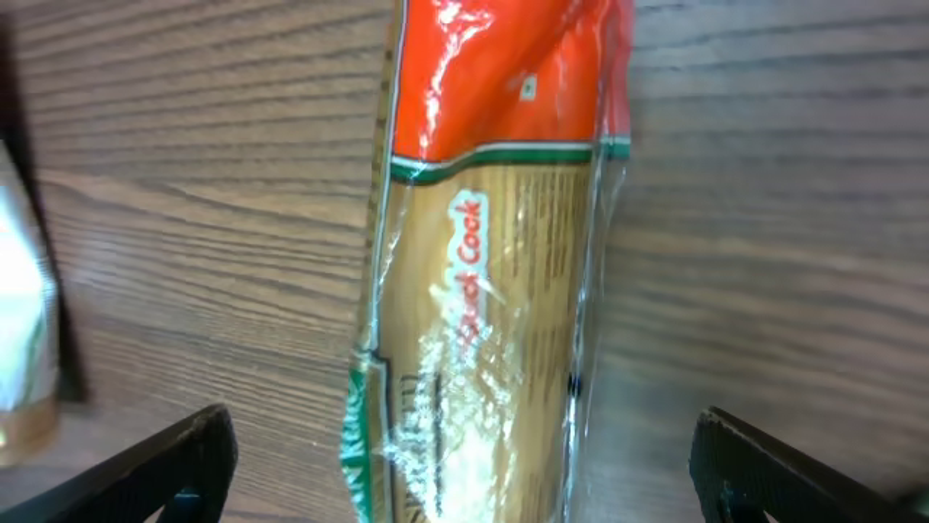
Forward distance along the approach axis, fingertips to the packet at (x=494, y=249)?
The packet at (x=494, y=249) is 0.028 m ahead.
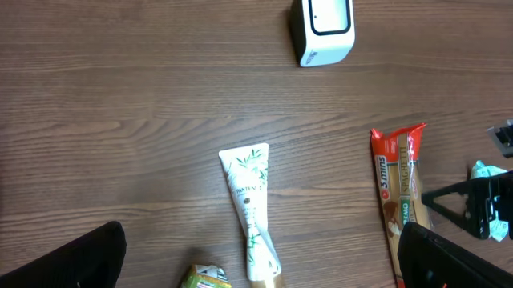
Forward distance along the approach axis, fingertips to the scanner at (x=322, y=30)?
The scanner at (x=322, y=30) is 0.382 m ahead.
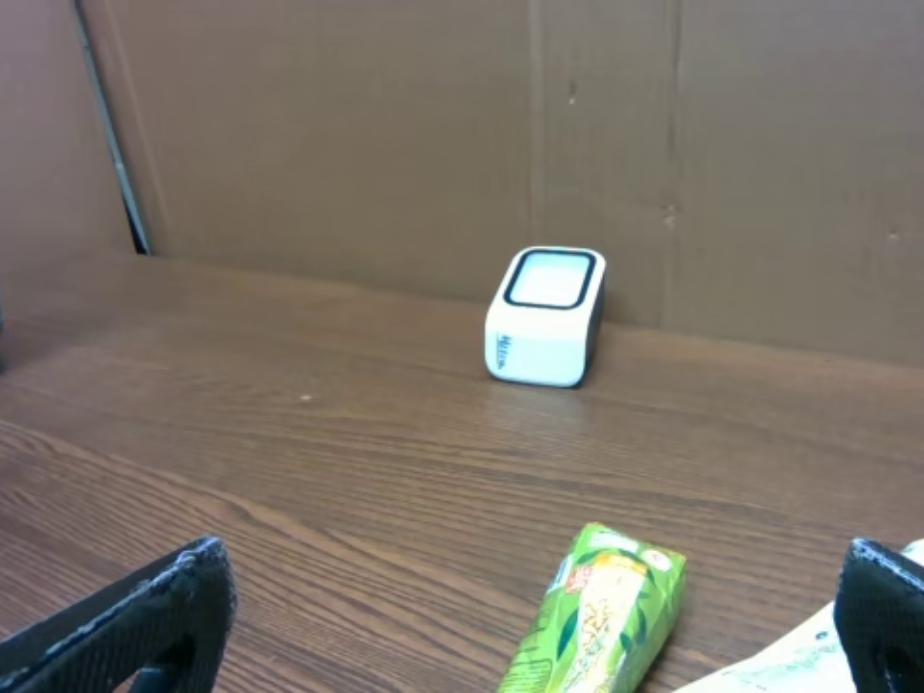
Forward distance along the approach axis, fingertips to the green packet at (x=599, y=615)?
The green packet at (x=599, y=615) is 0.123 m ahead.
